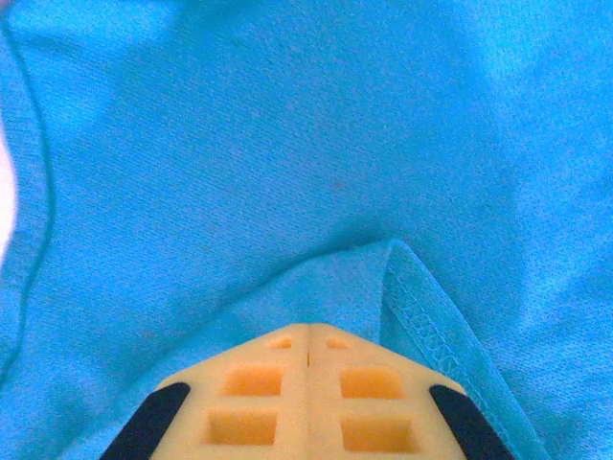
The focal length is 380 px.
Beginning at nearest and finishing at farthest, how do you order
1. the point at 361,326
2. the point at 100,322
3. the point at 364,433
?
1. the point at 364,433
2. the point at 361,326
3. the point at 100,322

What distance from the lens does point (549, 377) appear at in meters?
0.120

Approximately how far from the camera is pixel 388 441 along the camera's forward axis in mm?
62

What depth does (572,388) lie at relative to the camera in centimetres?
12.0

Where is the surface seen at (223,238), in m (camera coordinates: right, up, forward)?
(-0.025, -0.003, 0.116)

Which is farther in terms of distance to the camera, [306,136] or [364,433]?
[306,136]

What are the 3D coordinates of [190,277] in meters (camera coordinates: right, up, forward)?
(-0.036, -0.016, 0.119)

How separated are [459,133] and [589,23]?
0.145 ft

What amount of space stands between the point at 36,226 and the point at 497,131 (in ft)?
0.472

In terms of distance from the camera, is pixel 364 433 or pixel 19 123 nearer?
pixel 364 433

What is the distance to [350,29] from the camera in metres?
0.104

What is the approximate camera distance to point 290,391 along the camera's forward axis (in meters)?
0.063

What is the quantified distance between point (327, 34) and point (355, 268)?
6.7cm

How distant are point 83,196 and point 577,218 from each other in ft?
0.496

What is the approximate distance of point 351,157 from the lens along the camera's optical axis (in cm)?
11.1

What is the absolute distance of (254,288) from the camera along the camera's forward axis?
0.117 metres

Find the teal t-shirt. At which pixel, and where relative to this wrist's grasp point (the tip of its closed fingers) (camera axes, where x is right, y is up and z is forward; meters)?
(288, 144), offset (-0.006, 0.054, 0.016)

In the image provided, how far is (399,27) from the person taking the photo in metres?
0.104
